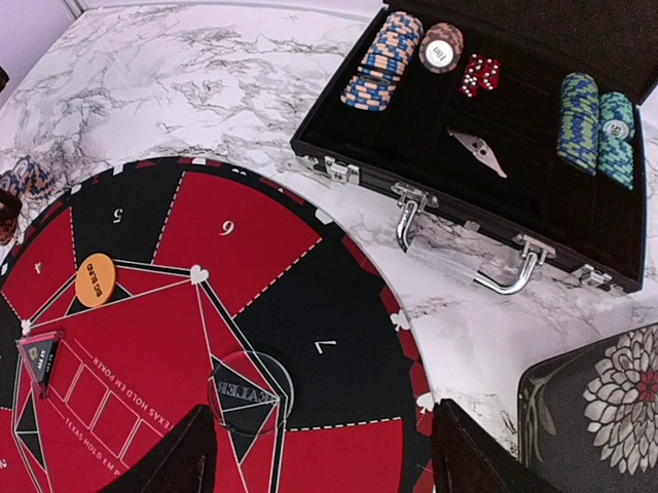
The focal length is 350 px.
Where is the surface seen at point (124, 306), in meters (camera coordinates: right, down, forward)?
(-0.161, 0.052, 0.260)

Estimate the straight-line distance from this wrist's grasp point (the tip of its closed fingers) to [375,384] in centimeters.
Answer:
14.0

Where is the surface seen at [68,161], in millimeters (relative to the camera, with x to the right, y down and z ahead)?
(-293, -96, 334)

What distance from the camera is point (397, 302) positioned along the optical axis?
0.789ft

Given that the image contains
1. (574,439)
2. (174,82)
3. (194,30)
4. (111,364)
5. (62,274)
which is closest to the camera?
(574,439)

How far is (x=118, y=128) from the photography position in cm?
33.8

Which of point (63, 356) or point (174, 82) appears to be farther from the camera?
point (174, 82)

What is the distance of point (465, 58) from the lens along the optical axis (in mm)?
298

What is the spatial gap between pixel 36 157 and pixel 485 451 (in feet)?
1.70

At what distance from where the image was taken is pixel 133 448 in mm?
218

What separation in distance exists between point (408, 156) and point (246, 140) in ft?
0.47

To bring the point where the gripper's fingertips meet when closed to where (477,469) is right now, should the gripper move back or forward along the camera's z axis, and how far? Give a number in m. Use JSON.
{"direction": "back", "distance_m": 0.032}

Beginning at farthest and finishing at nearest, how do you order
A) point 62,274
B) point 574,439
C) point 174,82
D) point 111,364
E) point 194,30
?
point 194,30 → point 174,82 → point 62,274 → point 111,364 → point 574,439

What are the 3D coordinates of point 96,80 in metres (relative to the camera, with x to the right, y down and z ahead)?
(-0.306, -0.223, 0.383)

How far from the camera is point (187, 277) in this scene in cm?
26.3

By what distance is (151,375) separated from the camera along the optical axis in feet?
0.78

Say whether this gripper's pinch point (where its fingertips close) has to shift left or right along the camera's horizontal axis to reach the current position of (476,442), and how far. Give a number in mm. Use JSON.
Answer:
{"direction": "right", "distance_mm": 35}

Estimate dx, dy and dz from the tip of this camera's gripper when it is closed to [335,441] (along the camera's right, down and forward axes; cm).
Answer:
(0.9, 7.9, 11.8)

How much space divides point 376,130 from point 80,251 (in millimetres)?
289

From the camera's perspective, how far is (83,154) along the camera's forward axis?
1.092 feet

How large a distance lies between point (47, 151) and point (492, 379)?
1.734ft

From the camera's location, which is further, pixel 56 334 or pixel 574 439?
pixel 56 334

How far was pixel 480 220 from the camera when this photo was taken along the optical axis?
0.23 m

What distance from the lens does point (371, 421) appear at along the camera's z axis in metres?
0.21

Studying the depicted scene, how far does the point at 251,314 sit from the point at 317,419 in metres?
0.09

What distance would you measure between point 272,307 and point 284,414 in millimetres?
76

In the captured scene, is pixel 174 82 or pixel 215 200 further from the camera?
pixel 174 82
